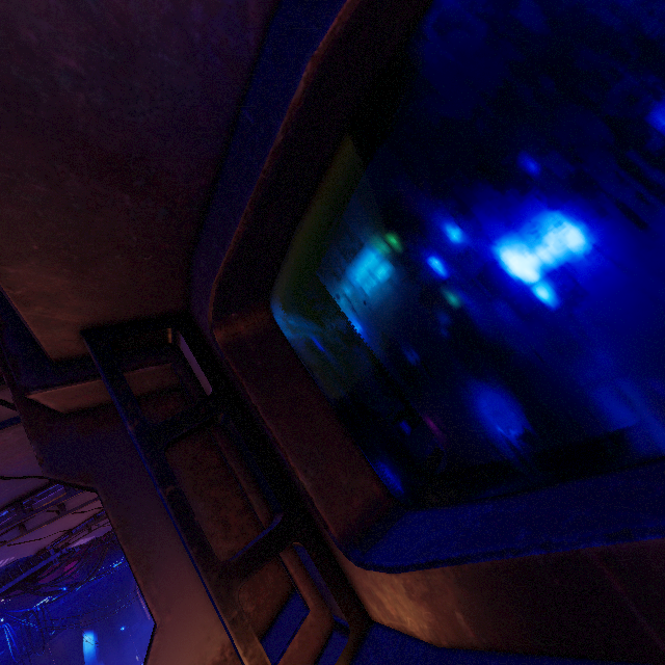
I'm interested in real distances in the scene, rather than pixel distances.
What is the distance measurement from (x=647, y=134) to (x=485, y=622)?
3.39 feet

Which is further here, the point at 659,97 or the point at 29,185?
the point at 29,185

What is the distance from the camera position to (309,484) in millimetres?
1227

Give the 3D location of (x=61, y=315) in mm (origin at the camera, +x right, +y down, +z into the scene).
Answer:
(-997, -63, 1225)

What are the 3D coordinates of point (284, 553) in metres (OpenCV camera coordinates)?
(-0.20, 0.92, 1.39)

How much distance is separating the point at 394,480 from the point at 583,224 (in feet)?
3.28

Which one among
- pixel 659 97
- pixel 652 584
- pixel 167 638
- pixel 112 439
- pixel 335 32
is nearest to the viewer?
pixel 652 584

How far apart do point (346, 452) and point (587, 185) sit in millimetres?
1106

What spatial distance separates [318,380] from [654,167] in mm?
1132

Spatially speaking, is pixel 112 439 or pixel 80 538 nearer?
pixel 112 439

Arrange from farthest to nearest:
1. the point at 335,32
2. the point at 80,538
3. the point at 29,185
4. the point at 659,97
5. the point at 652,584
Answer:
the point at 80,538 > the point at 29,185 > the point at 335,32 > the point at 659,97 > the point at 652,584

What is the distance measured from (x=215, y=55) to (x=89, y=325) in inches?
43.2

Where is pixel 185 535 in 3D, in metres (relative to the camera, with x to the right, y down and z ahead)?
(-0.50, 0.69, 1.13)

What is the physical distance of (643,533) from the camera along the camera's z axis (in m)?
0.52

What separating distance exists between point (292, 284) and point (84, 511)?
10.2 metres

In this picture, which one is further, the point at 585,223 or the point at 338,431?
the point at 338,431

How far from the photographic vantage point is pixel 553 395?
2.41 feet

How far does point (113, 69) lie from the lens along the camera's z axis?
69cm

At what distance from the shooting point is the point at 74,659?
40.7 metres

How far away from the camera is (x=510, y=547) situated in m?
0.68

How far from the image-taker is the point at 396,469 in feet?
3.95

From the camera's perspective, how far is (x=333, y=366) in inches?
50.1

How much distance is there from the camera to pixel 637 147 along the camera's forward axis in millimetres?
586
